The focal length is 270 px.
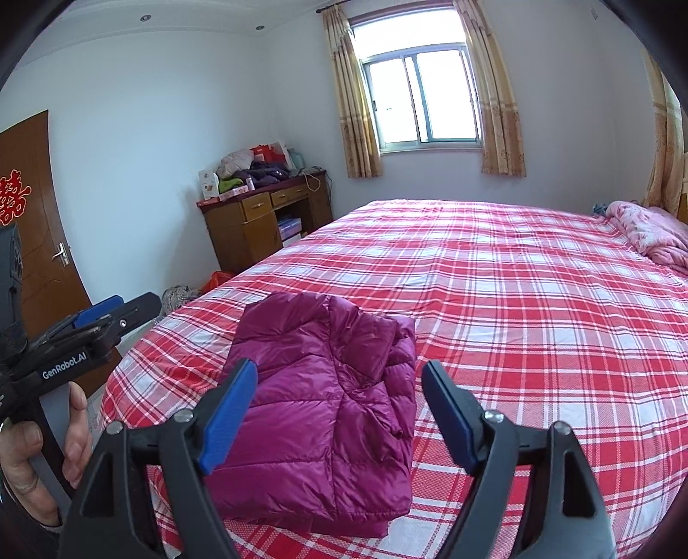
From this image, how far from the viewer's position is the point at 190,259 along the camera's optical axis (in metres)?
2.138

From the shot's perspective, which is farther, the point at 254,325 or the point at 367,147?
the point at 367,147

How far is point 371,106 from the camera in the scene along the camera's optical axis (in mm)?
2043

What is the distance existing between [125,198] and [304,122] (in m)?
1.975

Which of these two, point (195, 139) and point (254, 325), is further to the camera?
point (195, 139)

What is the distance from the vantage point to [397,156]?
216.8 cm

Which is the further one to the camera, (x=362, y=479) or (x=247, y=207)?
(x=247, y=207)

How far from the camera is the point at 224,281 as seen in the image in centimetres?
199.6

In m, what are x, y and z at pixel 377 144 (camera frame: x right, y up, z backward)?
(0.387, 1.393, -2.176)

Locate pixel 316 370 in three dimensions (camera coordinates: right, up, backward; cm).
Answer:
(-2.1, -8.1, -27.2)

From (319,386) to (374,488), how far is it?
4.59 inches

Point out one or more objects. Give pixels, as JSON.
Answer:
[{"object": "brown door", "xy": [38, 241]}]

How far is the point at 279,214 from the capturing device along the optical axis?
7.861ft

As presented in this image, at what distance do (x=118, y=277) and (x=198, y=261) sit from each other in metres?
0.796

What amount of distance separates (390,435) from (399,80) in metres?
2.716

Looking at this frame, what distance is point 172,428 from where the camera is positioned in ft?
0.232

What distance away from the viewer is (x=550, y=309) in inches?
15.54

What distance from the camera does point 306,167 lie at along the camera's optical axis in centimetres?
270.5
